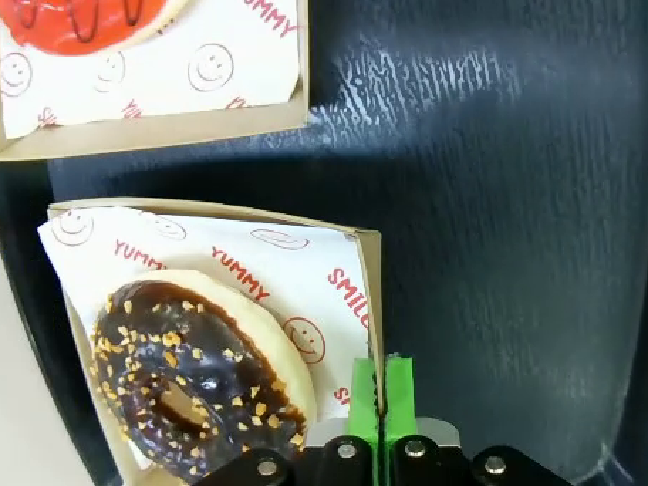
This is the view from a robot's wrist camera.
distance from camera to pixel x=347, y=219: 0.189 metres.
camera range to pixel x=560, y=465: 0.216 metres.
proximity winner pixel x=417, y=370 vs pixel x=493, y=193: Pixel x=493, y=193.
viewer distance to pixel x=407, y=289: 0.195 metres.
range pixel x=407, y=289 to pixel x=417, y=370: 0.038 metres.
